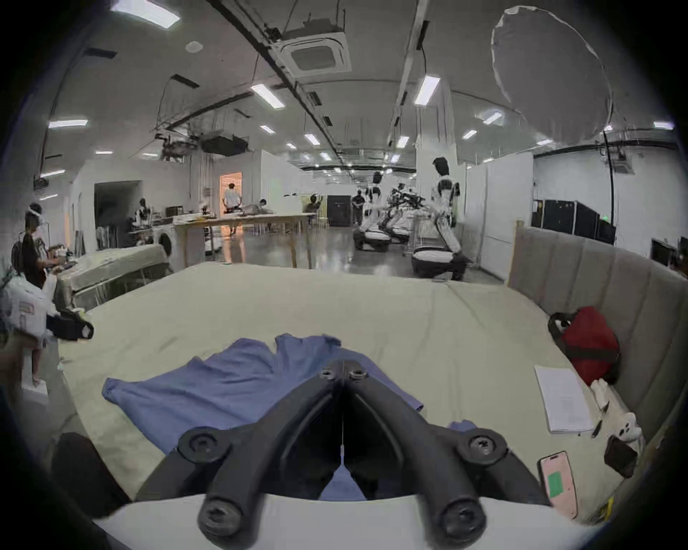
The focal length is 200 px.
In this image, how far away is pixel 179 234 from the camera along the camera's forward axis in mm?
2035

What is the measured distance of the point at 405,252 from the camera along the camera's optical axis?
382.9 cm

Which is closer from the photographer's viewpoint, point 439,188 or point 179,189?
point 439,188

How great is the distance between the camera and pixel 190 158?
539.7 cm

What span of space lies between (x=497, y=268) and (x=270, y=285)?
2968 millimetres

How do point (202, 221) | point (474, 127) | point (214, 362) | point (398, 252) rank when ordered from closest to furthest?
point (214, 362) < point (202, 221) < point (398, 252) < point (474, 127)

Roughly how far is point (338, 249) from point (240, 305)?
11.468ft

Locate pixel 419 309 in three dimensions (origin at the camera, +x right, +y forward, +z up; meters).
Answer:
(0.271, 0.690, -0.123)

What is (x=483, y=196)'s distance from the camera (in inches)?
103.45

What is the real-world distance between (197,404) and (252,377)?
0.131 m

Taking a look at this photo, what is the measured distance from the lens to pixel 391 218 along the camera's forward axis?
485.7 centimetres

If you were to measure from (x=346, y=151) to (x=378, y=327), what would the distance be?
875.4cm

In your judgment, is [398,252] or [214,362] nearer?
[214,362]

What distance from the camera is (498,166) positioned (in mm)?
2105

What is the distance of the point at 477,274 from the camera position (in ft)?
8.648

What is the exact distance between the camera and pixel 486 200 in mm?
2567

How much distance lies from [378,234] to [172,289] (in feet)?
11.321

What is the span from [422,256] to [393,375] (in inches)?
85.83

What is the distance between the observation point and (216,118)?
5.028 metres

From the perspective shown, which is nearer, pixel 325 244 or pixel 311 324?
pixel 311 324

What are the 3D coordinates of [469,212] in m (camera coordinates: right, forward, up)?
(2.293, 3.158, 1.152)

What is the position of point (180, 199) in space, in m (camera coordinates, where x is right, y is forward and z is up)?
(-5.989, 5.488, 2.766)

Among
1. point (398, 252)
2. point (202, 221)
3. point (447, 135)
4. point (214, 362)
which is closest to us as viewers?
point (214, 362)
